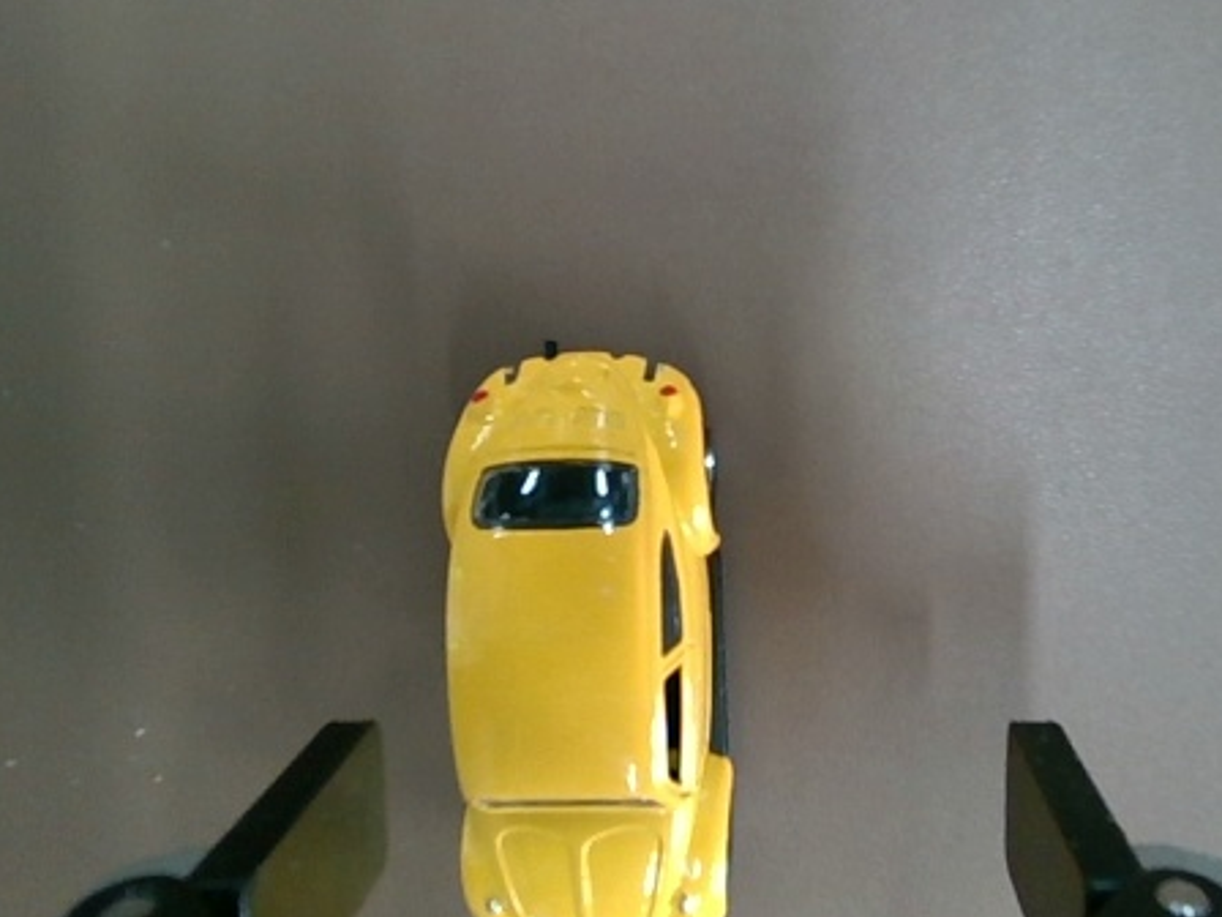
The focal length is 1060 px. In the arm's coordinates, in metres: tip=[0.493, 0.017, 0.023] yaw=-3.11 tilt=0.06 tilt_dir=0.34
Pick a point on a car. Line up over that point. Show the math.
Car: pixel (582, 639)
Spot straight below the gripper: (705, 712)
Error right in the image ≈ -0.016 m
Error up in the image ≈ 0.019 m
Image right, in the arm's axes = (cos(yaw), sin(yaw)) = (cos(-3.11), sin(-3.11)) = (-1.000, -0.032)
Image up, in the arm's axes = (-sin(yaw), cos(yaw)) = (0.032, -1.000)
Move = error right × image right + error up × image up = -0.016 × (-1.000, -0.032) + 0.019 × (0.032, -1.000) = (0.017, -0.018) m
Goal = tip + move = (0.493, 0.017) + (0.017, -0.018) = (0.510, -0.001) m
Distance to move = √(0.017² + (-0.018)²) = 0.025 m
Lined up before the move (within 0.02 m)? 0.025 ≥ 0.02, so no
